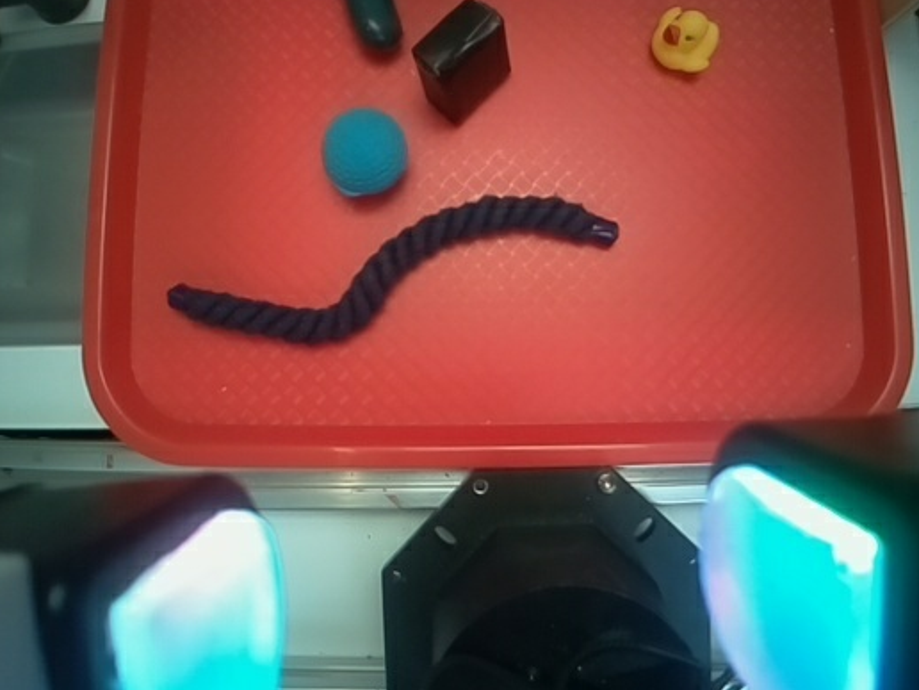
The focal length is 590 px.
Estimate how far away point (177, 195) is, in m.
0.296
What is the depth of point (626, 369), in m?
0.293
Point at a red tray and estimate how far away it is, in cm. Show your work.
Position in the image: (757, 223)
Edge pixels: (91, 175), (896, 175)
Apparent size = 896 - 91 = 805 px
Actual size ≈ 41.0 cm
Depth = focal length * actual size / apparent size = 590 * 41.0 / 805 = 30.0 cm
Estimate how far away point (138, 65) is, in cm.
29.9
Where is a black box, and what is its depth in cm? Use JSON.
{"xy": [463, 56], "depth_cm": 26.2}
